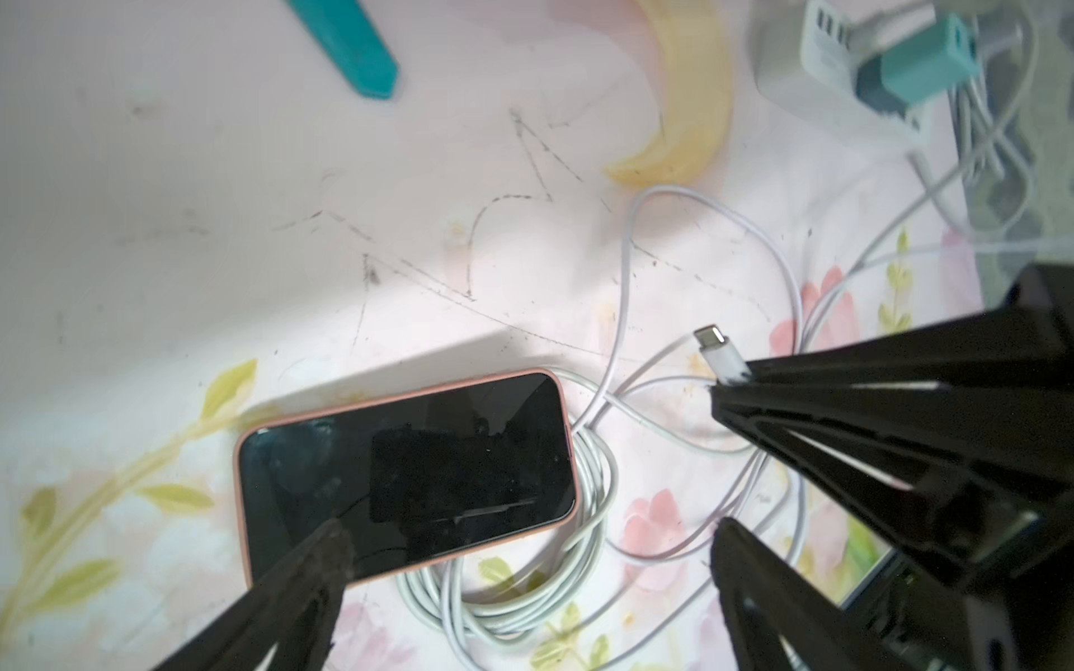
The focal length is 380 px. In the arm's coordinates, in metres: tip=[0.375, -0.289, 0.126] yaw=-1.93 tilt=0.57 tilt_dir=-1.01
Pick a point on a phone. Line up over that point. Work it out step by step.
Phone: pixel (406, 464)
Where the gripper would land: (462, 434)
Error right in the picture ≈ -0.026 m
Error up in the picture ≈ -0.012 m
Picture right, in the arm's axes = (cos(yaw), sin(yaw)) = (cos(-1.93), sin(-1.93)) = (-0.352, -0.936)
Picture up, in the arm's axes = (-sin(yaw), cos(yaw)) = (0.936, -0.352)
Move = error right × picture right + error up × picture up = -0.026 × (-0.352, -0.936) + (-0.012) × (0.936, -0.352) = (-0.002, 0.029) m
Target = tip + move = (0.375, -0.289) + (-0.002, 0.029) = (0.373, -0.260) m
Distance to move = √((-0.002)² + 0.029²) = 0.029 m
Already lined up (within 0.02 m)? 0.029 ≥ 0.02, so no
